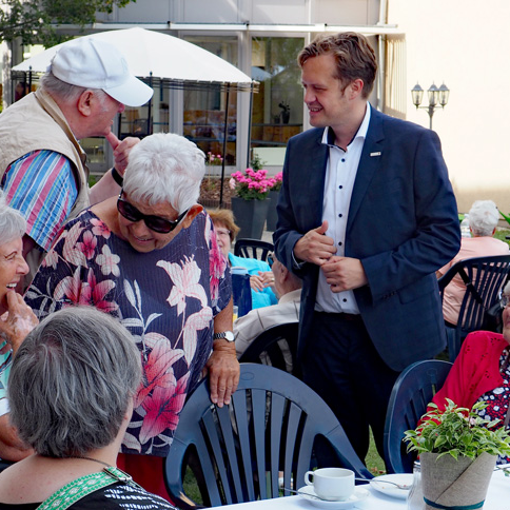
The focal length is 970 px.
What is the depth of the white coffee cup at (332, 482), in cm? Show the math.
Edge pixels: (311, 483), (355, 483)
Real size ≈ 10.3 cm
Size in pixels = 355 − 311 = 44 px
Depth = focal length × real size / size in pixels = 970 × 10.3 / 44 = 227.1 cm
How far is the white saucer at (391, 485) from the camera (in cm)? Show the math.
Edge pixels: (369, 483), (412, 482)
Real size ≈ 10.8 cm
Size in pixels = √((412 − 369)² + (483 − 482)²) = 43 px
Depth = focal length × real size / size in pixels = 970 × 10.8 / 43 = 243.6 cm
